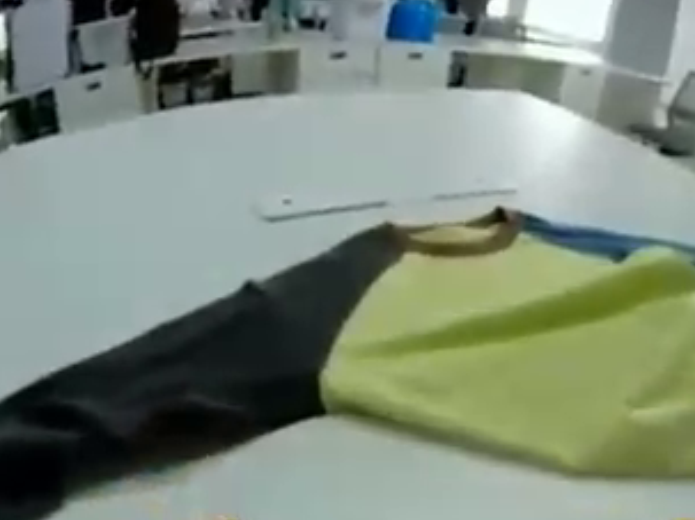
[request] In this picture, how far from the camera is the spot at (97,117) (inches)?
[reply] 81.5
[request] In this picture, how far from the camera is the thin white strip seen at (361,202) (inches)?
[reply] 20.0
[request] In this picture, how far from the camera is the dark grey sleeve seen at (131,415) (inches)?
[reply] 9.7
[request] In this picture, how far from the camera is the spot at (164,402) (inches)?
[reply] 10.0
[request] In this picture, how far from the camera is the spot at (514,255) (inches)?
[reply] 15.7
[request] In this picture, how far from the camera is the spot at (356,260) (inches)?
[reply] 15.6
